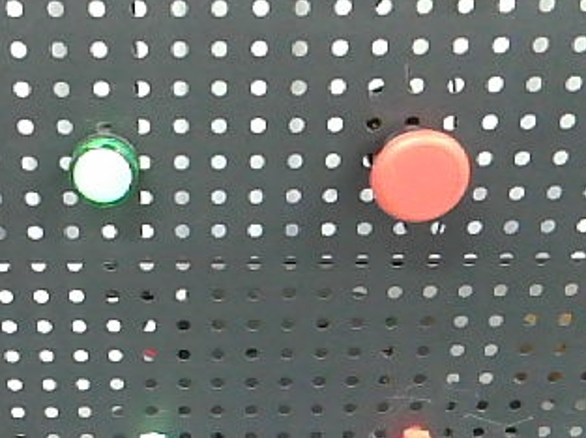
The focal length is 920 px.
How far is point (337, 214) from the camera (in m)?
0.39
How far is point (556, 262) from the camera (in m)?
0.41
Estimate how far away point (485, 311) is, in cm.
41.8
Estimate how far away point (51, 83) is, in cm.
36.7
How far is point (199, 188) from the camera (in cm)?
38.8
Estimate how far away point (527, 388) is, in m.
0.44
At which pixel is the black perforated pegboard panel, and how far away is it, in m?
(103, 259), 0.403 m
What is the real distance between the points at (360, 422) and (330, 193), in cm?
11.9
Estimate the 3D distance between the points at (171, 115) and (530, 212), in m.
0.16
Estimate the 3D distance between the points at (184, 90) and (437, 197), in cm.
11.0
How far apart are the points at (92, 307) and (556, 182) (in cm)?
20.9
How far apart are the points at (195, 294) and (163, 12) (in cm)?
12.4
